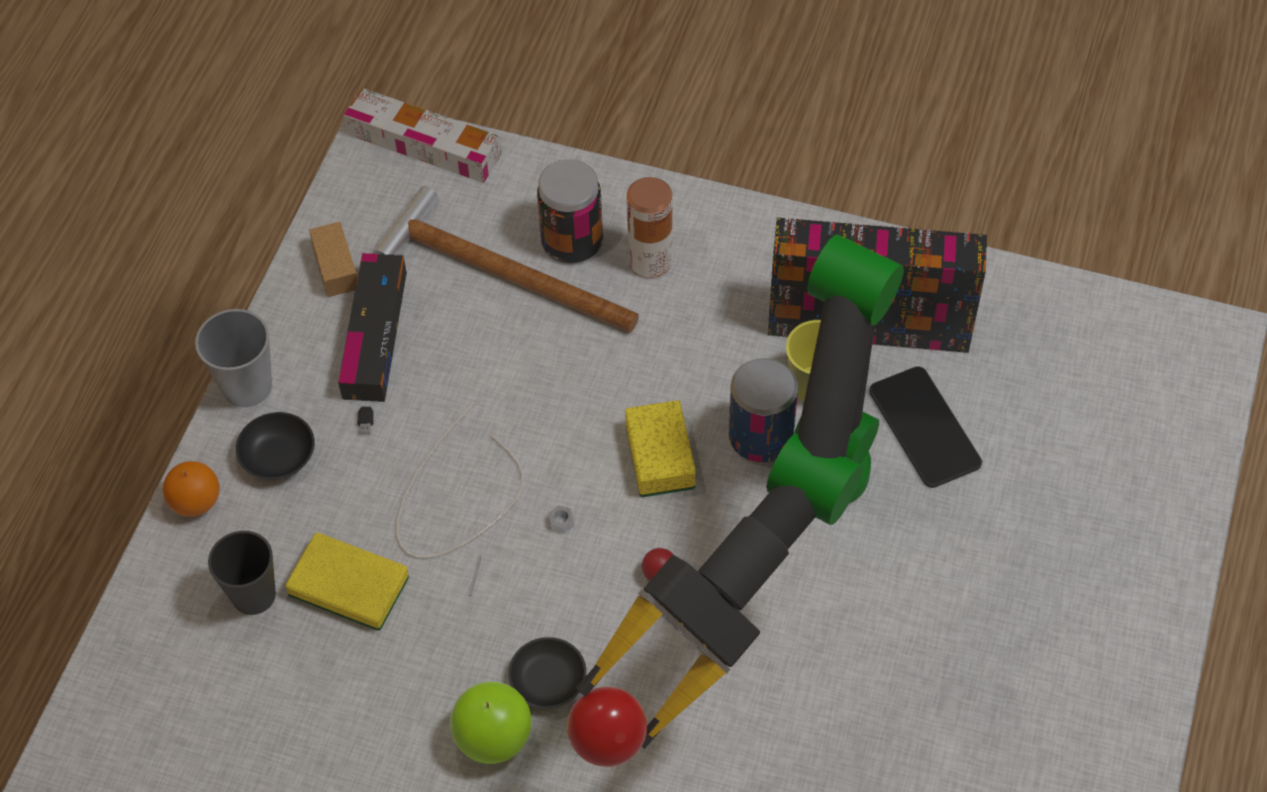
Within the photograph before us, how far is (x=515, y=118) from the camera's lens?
143.03 inches

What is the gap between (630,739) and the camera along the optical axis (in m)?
1.97

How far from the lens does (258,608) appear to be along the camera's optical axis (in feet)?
7.43

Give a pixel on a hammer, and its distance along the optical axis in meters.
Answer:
(496, 262), 2.497 meters

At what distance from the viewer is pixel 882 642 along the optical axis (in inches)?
88.45

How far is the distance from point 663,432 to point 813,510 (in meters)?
0.37

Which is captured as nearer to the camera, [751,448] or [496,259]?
[751,448]

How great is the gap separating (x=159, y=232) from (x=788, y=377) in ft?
5.15

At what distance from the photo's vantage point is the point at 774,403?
2.28 meters

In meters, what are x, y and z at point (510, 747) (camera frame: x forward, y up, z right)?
(2.134, -0.359, -0.126)

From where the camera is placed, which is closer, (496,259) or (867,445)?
(867,445)

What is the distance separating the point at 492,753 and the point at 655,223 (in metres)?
0.65

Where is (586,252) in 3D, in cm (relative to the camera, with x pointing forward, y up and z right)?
(250.8, 17.1, -5.6)

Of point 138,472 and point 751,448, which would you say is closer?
point 751,448

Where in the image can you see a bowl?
[274, 445]

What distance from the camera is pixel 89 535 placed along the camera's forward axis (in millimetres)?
3202

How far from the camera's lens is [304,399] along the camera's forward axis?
2.43 m

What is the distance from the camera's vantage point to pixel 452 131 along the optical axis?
2588 millimetres

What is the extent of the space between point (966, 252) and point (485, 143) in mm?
626
